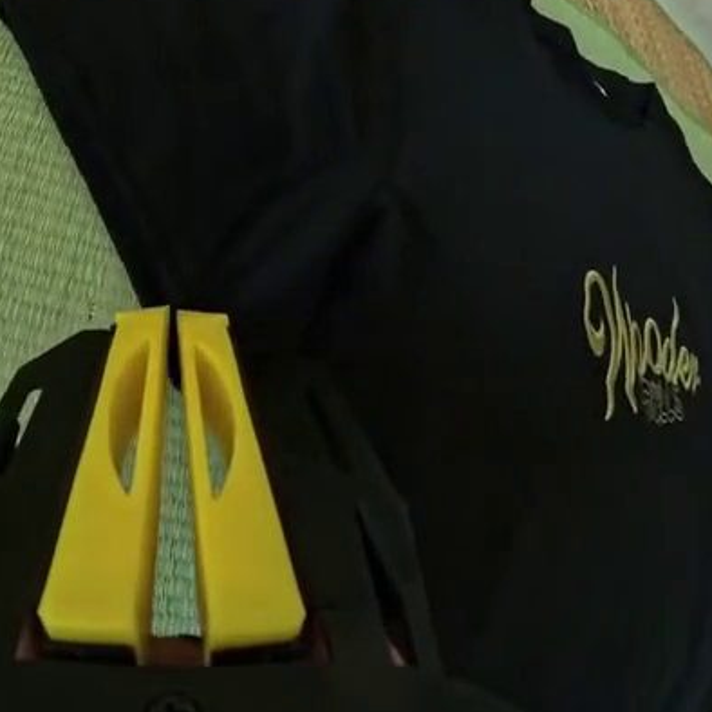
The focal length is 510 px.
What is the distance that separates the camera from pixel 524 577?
10.92 inches

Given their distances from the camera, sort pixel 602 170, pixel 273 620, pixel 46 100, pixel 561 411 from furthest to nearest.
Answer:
1. pixel 602 170
2. pixel 561 411
3. pixel 46 100
4. pixel 273 620

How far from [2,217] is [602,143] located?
44.9 cm

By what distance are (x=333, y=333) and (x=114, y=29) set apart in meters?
0.178

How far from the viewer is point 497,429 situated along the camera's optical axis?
0.902 feet

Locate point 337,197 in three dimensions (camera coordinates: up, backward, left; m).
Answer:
(0.074, -0.238, 0.007)

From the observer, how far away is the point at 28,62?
0.553ft

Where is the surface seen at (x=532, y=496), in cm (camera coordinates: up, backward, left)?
(-7.7, -28.6, -10.3)

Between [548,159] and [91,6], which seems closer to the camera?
[91,6]

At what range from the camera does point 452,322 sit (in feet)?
0.875

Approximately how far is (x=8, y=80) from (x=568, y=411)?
1.143 ft

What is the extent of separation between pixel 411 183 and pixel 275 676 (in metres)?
0.251

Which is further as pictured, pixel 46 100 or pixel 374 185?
pixel 374 185

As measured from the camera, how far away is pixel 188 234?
0.199 meters

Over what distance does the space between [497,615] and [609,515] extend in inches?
4.63

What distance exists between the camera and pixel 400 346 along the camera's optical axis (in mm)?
246

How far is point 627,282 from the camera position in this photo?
38.4cm

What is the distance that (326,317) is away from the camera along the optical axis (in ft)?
0.744

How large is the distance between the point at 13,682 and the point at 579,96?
1.634 feet

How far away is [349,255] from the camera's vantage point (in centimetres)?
23.7

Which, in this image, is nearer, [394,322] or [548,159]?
[394,322]

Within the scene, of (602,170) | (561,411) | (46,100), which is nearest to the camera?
(46,100)

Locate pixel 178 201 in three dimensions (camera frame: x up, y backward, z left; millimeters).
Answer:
(65, -197, 72)
